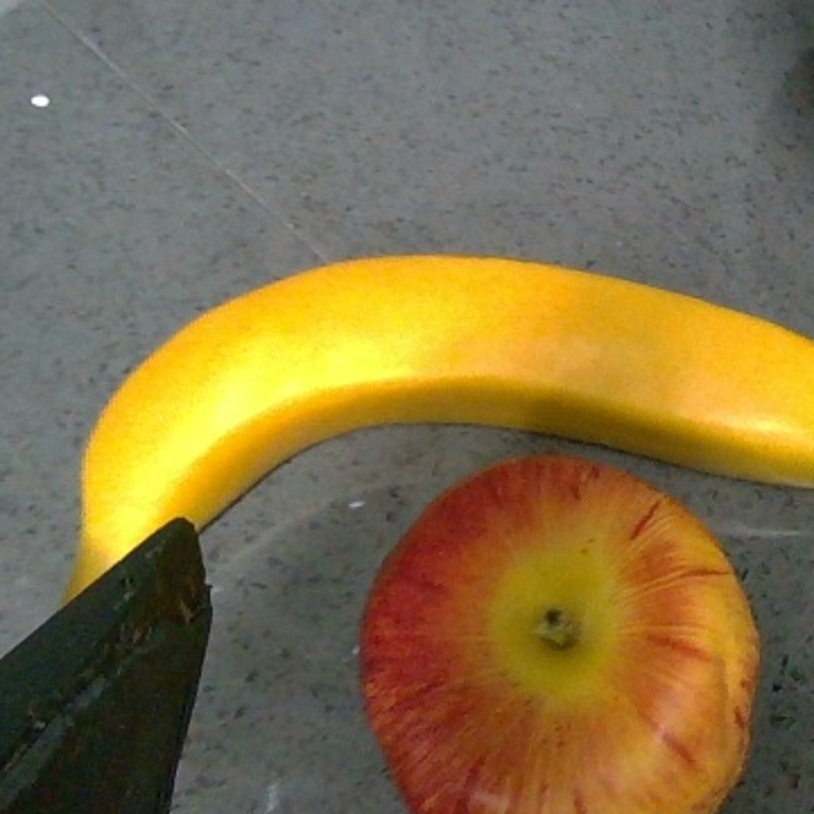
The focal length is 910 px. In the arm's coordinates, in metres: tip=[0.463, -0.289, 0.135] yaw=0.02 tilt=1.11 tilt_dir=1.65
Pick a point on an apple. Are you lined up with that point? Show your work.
Apple: pixel (561, 659)
Going straight down, the gripper lands at: (566, 640)
Offset right in the picture: about -0.001 m
Offset up in the picture: about -0.003 m
Picture right, in the arm's axes = (cos(yaw), sin(yaw)) = (cos(0.02), sin(0.02)) = (1.000, 0.020)
Picture up, in the arm's axes = (-sin(yaw), cos(yaw)) = (-0.020, 1.000)
Move = offset right * picture right + offset up * picture up = -0.001 * (1.000, 0.020) + (-0.003) * (-0.020, 1.000) = (-0.001, -0.003) m
Goal = tip + move = (0.463, -0.289) + (-0.001, -0.003) = (0.462, -0.292) m
Distance to move = sqrt((-0.001)^2 + (-0.003)^2) = 0.003 m
Lined up (within 0.02 m)? 0.003 < 0.02, so yes
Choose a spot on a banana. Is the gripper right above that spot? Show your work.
Banana: pixel (485, 362)
Going straight down, the gripper lands at: (566, 640)
Offset right in the picture: about -0.016 m
Offset up in the picture: about 0.068 m
Picture right, in the arm's axes = (cos(yaw), sin(yaw)) = (cos(0.02), sin(0.02)) = (1.000, 0.020)
Picture up, in the arm's axes = (-sin(yaw), cos(yaw)) = (-0.020, 1.000)
Move = offset right * picture right + offset up * picture up = -0.016 * (1.000, 0.020) + 0.068 * (-0.020, 1.000) = (-0.017, 0.068) m
Goal = tip + move = (0.463, -0.289) + (-0.017, 0.068) = (0.446, -0.221) m
Distance to move = sqrt((-0.017)^2 + 0.068^2) = 0.070 m
Lined up (within 0.02 m)? 0.070 >= 0.02, so no
